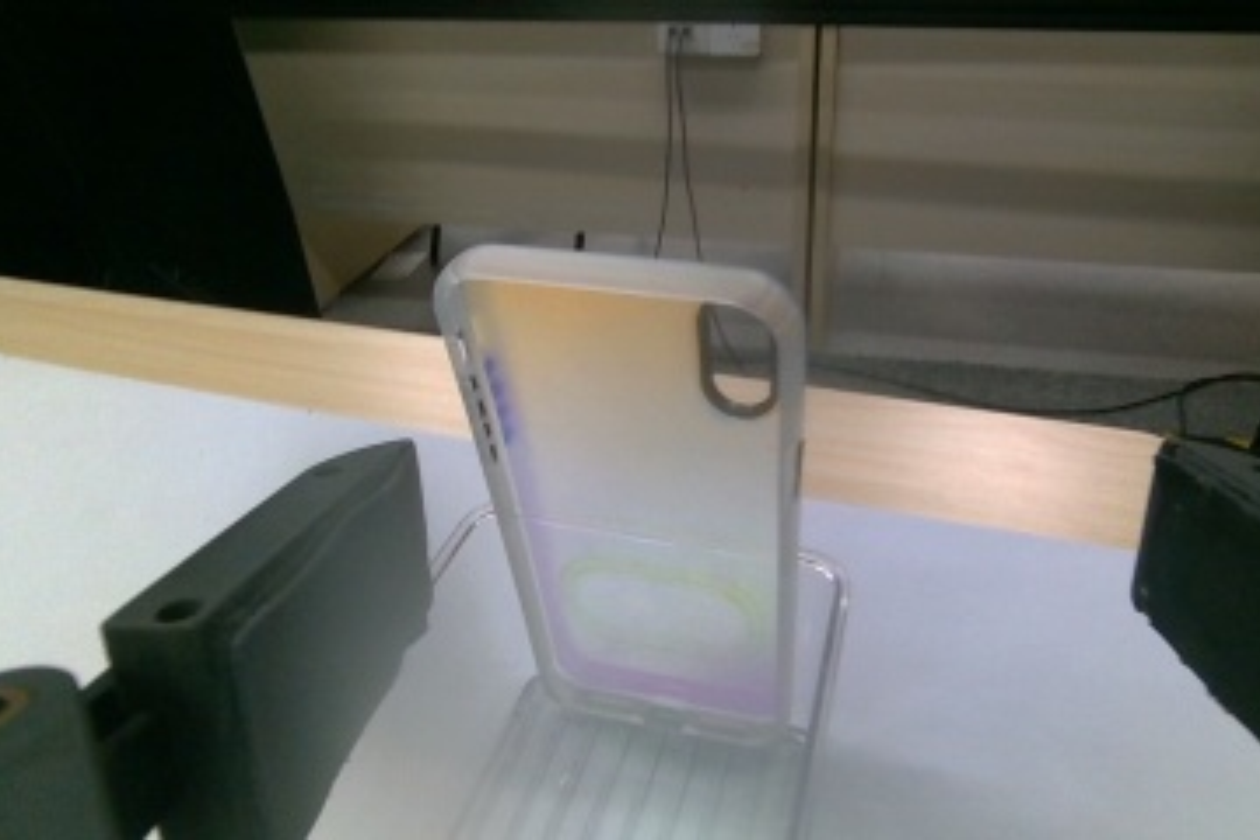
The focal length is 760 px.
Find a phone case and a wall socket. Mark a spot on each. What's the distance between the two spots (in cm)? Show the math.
Phone case: at (645, 467), depth ≈ 17.2 cm
Wall socket: at (712, 40), depth ≈ 124.6 cm
Gap in the image plane ≈ 63.3 cm
Depth gap = 124.6 - 17.2 = 107.4 cm
Total distance = √(gap in the image plane² + depth gap²) = √(63.3² + 107.4²) = 124.7 cm
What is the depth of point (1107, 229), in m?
1.31
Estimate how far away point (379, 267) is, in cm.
202.6
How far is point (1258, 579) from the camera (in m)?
0.07
